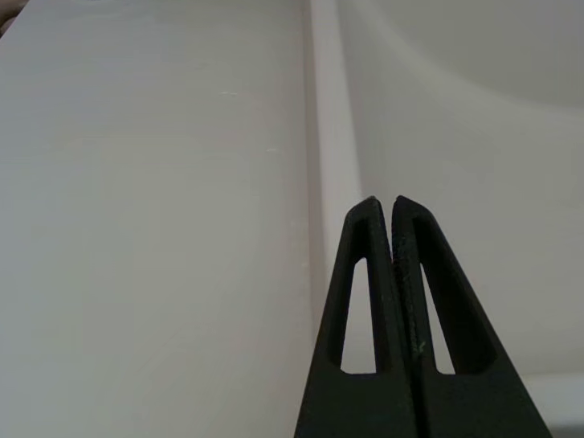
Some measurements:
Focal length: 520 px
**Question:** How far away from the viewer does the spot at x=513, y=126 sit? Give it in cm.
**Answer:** I'd estimate 40.1 cm.

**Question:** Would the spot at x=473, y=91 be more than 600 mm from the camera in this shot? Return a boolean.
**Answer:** false

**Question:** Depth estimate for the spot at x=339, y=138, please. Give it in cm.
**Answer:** Its depth is about 19.1 cm.

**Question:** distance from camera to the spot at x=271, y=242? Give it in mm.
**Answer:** Around 265 mm.

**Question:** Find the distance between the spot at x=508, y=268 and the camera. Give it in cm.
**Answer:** I'd estimate 31.5 cm.

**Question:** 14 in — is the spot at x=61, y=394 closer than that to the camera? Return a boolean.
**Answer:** true

